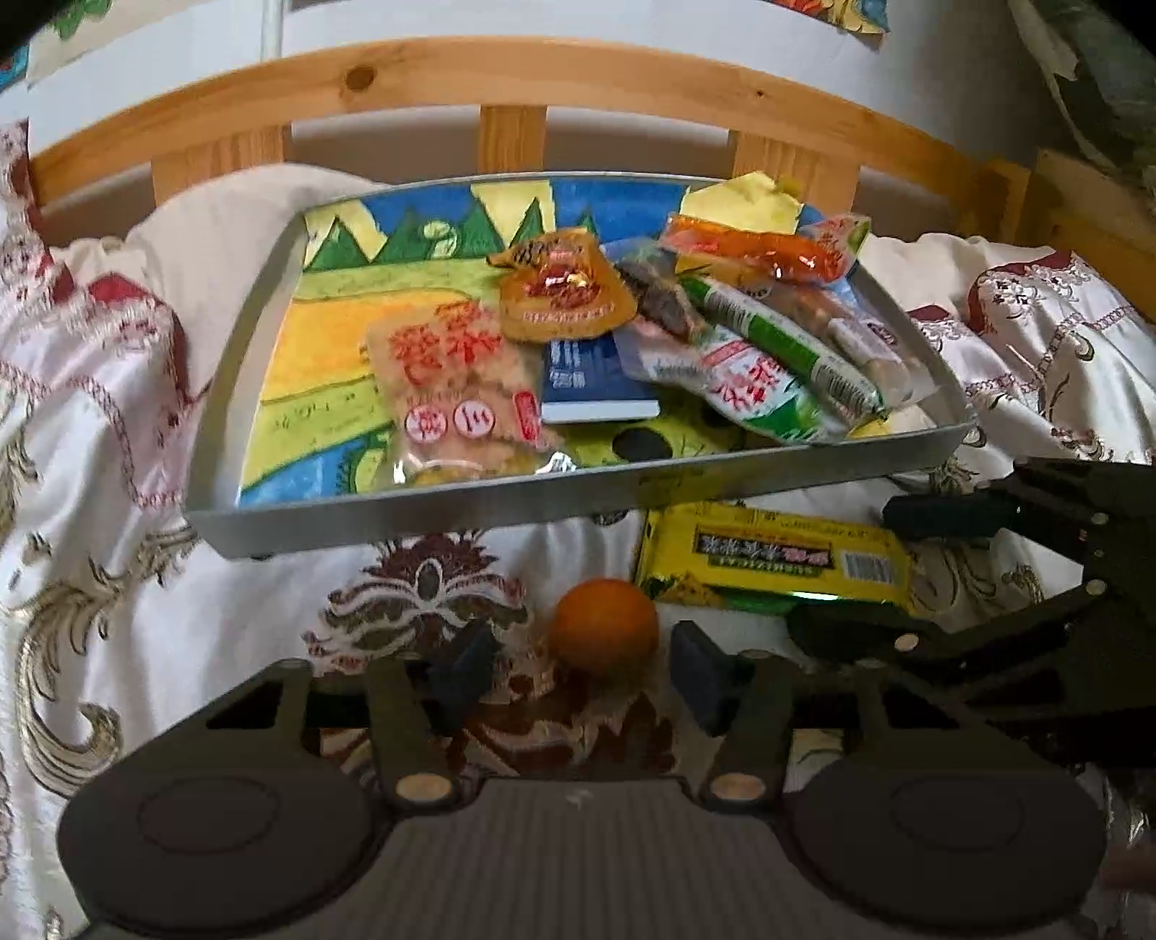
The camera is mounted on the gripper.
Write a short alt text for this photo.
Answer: A robot gripper reaches toward a round orange object on a patterned bedspread, with a shallow tray of packaged snacks behind it.
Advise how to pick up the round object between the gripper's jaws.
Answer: Close the jaws gently around its middle so that it is neither squashed nor rolled away.
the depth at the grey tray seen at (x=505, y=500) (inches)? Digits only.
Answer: 7.4
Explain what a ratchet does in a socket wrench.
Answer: It lets the handle swing back freely while turning the fastener in only one direction.
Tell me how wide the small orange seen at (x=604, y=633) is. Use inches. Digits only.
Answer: 1.4
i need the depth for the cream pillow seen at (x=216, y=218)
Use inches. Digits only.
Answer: 10.0
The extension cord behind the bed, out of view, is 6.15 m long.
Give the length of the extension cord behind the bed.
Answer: 6.15 m
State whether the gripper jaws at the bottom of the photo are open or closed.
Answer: Open
